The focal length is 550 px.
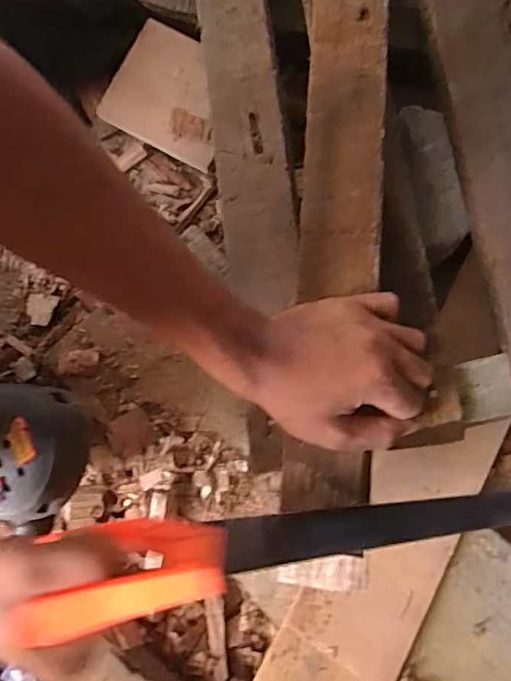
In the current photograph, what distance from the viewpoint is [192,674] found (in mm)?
461

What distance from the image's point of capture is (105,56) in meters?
0.594

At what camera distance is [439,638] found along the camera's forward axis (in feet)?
1.465

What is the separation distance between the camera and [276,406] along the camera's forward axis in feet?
1.144

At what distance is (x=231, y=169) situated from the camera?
47.3 cm

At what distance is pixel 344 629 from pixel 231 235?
0.335m

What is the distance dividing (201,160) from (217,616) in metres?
0.426

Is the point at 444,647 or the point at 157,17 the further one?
the point at 157,17

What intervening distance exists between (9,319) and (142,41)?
309 mm

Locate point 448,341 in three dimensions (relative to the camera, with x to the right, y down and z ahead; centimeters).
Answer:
(18.4, 0.1, 51.2)

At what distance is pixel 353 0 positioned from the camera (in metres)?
0.429

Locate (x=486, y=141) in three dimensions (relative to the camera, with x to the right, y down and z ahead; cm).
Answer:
(18.0, -15.5, 41.9)

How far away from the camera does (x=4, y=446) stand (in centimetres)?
39.7

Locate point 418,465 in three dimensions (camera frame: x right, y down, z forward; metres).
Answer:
(0.140, 0.107, 0.462)

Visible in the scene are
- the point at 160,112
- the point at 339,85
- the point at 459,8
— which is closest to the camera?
the point at 339,85

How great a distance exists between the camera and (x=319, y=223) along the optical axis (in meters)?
0.404

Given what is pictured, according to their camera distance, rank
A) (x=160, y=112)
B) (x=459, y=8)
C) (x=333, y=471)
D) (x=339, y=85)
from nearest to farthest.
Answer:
(x=333, y=471) < (x=339, y=85) < (x=459, y=8) < (x=160, y=112)

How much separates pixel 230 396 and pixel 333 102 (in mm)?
259

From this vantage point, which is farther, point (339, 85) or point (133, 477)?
point (133, 477)

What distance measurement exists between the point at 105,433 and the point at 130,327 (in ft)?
0.326

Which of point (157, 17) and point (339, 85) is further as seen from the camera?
point (157, 17)

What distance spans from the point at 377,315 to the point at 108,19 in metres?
0.441

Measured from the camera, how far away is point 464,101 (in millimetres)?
430
